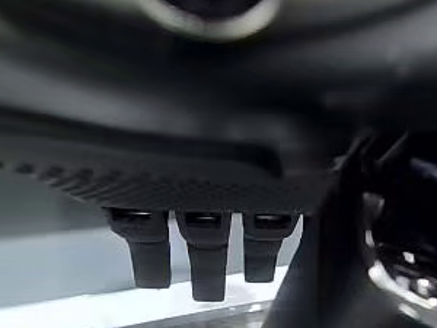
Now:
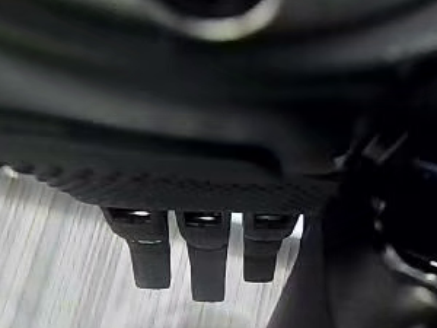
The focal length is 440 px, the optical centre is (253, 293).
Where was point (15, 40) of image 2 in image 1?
on the gripper
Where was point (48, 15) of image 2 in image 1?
on the gripper
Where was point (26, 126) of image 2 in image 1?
on the gripper
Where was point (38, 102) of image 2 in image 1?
on the gripper
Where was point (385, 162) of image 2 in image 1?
on the gripper
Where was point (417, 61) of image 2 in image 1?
on the gripper
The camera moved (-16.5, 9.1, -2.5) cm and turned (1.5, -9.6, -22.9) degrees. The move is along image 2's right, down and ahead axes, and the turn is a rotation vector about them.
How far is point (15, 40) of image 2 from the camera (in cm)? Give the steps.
In image 1: it moves with the camera, so can't triangulate
Depth: about 5.0 cm
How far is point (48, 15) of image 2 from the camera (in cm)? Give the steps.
In image 1: it moves with the camera, so can't triangulate
Depth: about 4.8 cm
